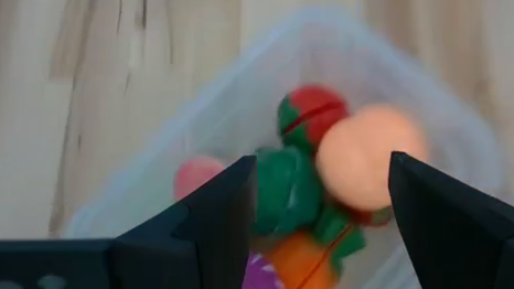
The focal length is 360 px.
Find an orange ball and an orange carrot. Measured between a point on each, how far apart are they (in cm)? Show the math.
Orange ball: pixel (361, 158), depth ≈ 16.7 cm
Orange carrot: pixel (298, 269), depth ≈ 17.7 cm
Difference in the image plane ≈ 6.4 cm
Depth difference = 17.7 - 16.7 = 1.0 cm
Straight-line distance = √(difference in the image plane² + depth difference²) = √(6.4² + 1.0²) = 6.5 cm
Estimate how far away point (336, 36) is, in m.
0.265
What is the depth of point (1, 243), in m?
0.036
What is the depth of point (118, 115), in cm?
26.7
